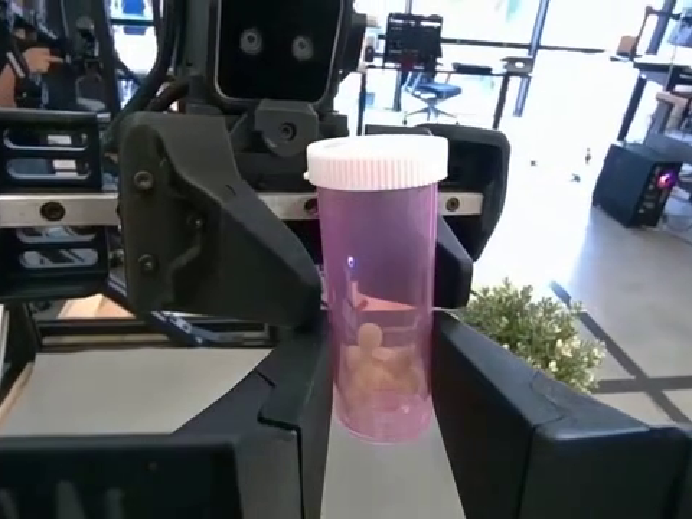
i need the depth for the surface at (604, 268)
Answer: Maybe 290.3 cm.
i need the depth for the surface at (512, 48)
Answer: Maybe 446.1 cm.
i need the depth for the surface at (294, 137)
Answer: Maybe 16.1 cm.
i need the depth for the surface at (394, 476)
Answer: Maybe 54.3 cm.
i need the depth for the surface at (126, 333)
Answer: Maybe 71.5 cm.
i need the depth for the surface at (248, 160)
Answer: Maybe 15.5 cm.
